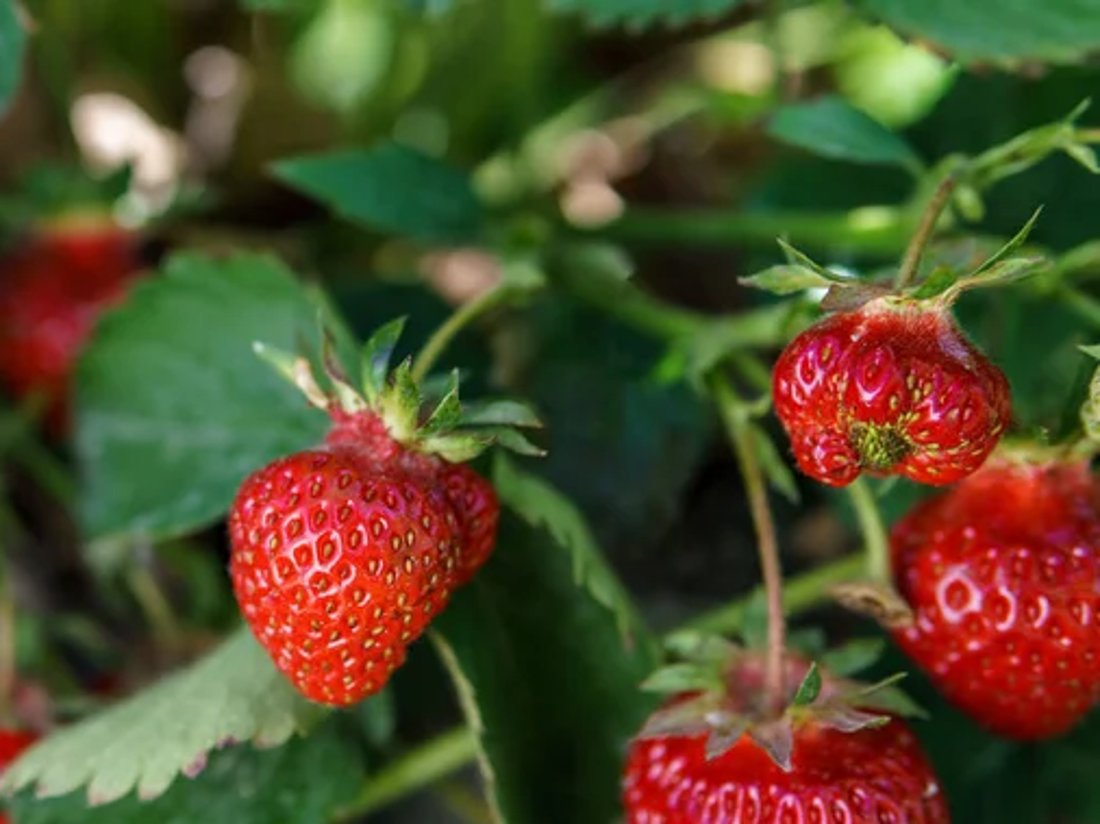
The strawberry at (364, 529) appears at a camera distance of 27 cm.
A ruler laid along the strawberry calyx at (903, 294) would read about 3 cm.
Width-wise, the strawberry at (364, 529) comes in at 3 cm.
